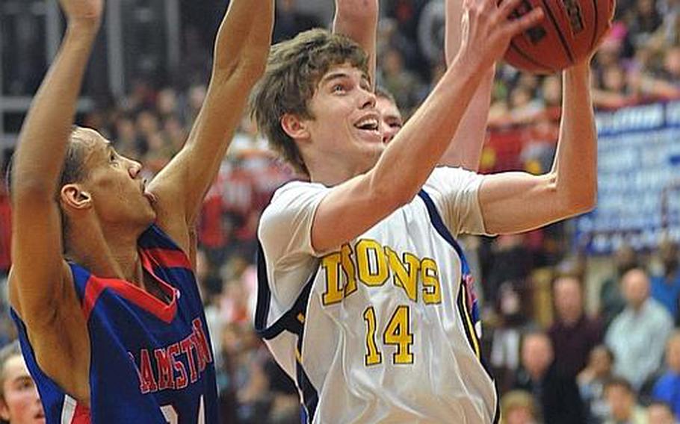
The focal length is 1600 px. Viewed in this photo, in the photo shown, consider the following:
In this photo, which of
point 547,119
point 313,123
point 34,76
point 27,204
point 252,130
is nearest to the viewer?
point 27,204

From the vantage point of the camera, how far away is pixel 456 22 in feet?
17.2

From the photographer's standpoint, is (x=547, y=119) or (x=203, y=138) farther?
(x=547, y=119)

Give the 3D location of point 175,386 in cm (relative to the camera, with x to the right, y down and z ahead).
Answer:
(-45, 47, 437)

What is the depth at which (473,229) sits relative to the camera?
4.88m

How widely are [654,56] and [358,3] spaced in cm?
661

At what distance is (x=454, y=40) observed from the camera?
5.21 m

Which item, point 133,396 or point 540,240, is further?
point 540,240

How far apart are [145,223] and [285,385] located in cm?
753

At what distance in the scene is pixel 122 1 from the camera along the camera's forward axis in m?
20.8

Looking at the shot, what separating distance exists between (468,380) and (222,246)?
9.92 metres

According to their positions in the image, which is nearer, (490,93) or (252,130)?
(490,93)

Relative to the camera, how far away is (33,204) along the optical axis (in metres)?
4.00

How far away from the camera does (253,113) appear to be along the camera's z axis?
5.12 meters

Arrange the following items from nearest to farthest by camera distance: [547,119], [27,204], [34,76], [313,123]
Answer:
[27,204], [313,123], [547,119], [34,76]

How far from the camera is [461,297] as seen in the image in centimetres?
472

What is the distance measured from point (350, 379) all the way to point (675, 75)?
701cm

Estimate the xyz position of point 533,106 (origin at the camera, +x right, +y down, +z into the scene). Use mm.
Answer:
(1461, -797, 12094)

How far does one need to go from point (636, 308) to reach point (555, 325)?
0.64 metres

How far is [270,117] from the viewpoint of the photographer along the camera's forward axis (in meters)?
4.96

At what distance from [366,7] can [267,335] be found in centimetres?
124

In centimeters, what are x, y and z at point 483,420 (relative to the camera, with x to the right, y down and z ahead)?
(41, 60, 459)

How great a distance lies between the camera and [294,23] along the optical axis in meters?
18.0
